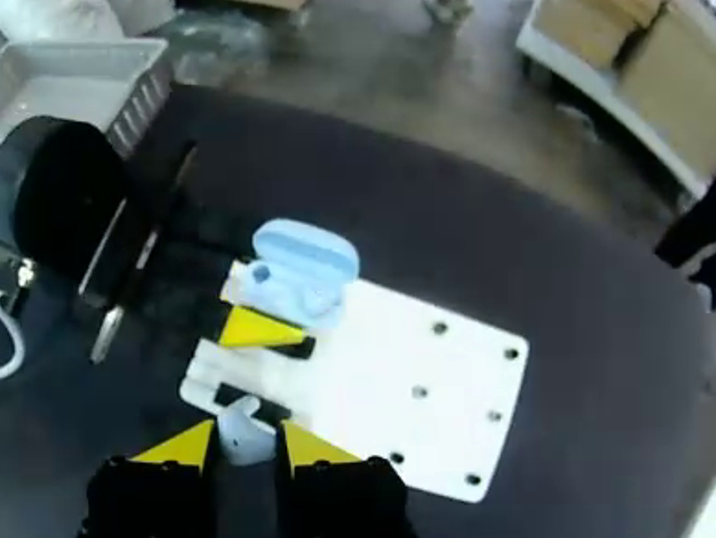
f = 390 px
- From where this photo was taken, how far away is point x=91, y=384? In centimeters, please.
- Its depth is about 29.3 cm.
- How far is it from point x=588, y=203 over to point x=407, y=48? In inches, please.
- My estimate is 36.8 in.
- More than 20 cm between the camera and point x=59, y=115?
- Yes
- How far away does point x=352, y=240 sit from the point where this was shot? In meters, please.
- Maybe 0.377 m.
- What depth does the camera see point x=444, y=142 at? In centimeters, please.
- That's 128.4 cm.
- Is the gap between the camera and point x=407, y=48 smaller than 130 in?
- Yes
